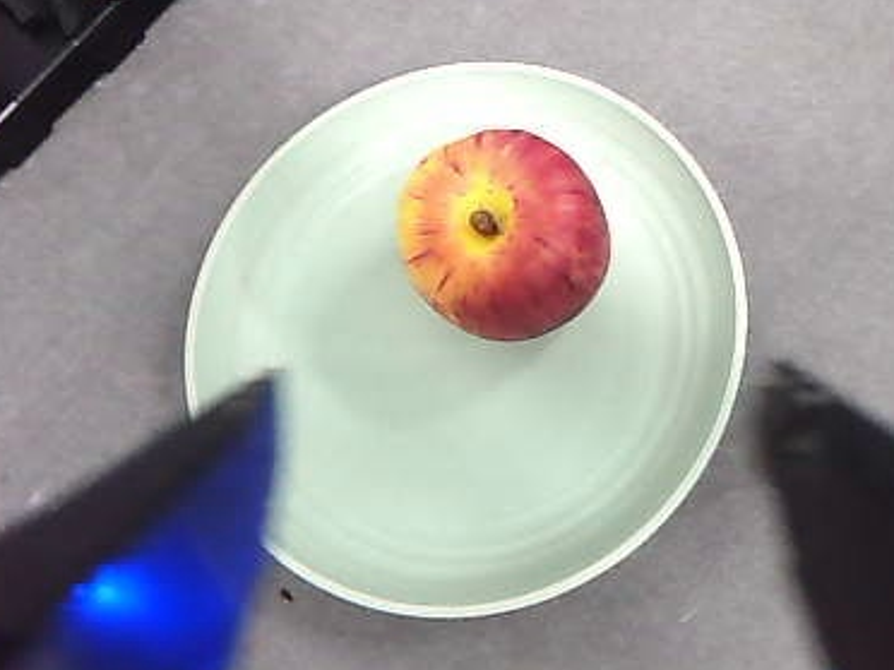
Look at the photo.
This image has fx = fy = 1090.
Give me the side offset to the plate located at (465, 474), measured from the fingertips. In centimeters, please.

Maybe 2.0 cm left.

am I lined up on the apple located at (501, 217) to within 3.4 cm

no

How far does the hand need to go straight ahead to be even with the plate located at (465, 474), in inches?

About 8.3 in, forward only.

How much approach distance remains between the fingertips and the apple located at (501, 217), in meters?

About 0.227 m.

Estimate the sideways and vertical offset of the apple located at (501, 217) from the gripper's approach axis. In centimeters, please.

Move 0.7 cm left and 6.9 cm down.

